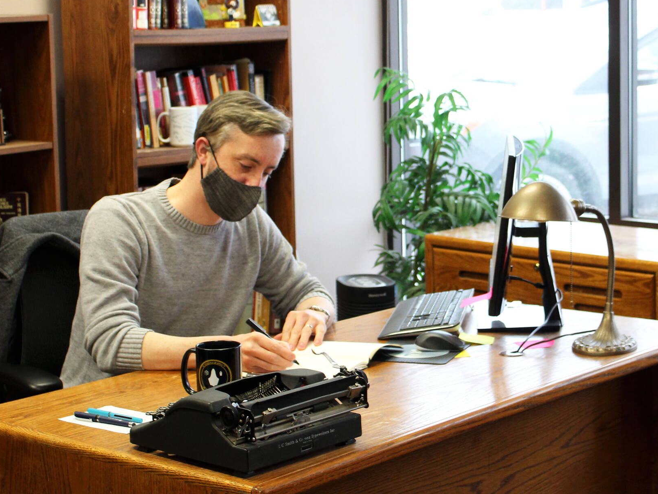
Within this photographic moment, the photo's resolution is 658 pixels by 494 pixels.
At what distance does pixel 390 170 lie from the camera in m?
4.28

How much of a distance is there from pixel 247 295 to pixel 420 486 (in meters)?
0.85

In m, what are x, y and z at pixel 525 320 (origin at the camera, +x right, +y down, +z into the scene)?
(0.46, 0.17, 2.06)

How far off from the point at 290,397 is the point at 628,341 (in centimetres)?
88

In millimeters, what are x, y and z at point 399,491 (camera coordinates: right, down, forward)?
(117, 406, 1454)

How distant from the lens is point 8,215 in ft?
9.19

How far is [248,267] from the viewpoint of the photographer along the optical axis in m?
2.21

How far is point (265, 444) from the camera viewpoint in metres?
1.17

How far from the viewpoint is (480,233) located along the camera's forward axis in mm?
3148

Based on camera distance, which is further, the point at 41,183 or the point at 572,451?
the point at 41,183

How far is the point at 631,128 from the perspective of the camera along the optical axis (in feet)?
11.3

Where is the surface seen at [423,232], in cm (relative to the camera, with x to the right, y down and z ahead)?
(39, -6, 363)

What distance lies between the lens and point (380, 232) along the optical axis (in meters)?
4.30

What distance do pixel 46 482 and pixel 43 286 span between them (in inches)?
31.1

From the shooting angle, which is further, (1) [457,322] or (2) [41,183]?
(2) [41,183]

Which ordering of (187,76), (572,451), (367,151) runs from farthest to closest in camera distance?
(367,151) → (187,76) → (572,451)

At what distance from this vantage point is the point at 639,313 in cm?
259

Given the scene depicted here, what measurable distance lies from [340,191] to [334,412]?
2.85 metres

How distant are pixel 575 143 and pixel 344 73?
1091 millimetres

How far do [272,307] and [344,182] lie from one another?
1830 millimetres

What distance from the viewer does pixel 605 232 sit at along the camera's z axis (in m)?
1.88

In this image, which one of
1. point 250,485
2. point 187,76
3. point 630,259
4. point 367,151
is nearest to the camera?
point 250,485

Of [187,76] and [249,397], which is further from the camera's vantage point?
[187,76]
